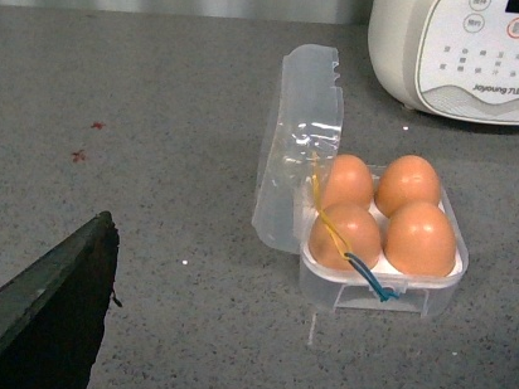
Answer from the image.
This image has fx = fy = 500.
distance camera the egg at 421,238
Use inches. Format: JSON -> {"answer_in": 11.2}
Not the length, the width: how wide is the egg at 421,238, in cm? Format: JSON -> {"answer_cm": 3.9}
